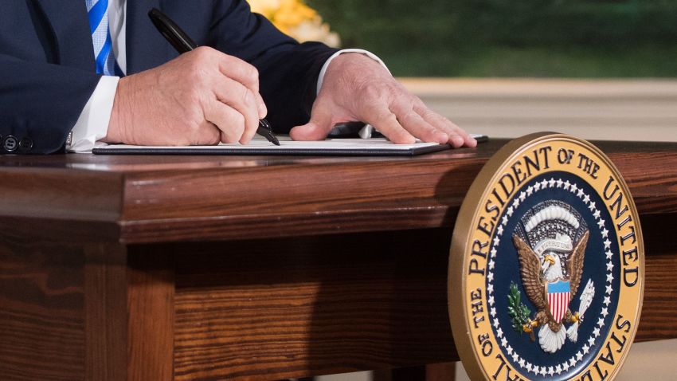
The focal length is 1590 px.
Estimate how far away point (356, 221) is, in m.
1.068
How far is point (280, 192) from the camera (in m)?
1.045
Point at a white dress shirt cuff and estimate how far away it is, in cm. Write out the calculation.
Pixel: (94, 116)
Endpoints: (77, 151), (114, 76)
Size in the image = √((114 − 77)² + (151 − 76)²) = 84 px
Physical size ≈ 6.9 cm
Depth = focal length × physical size / size in the image = 1590 × 6.9 / 84 = 130.6 cm
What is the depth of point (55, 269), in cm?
108.4
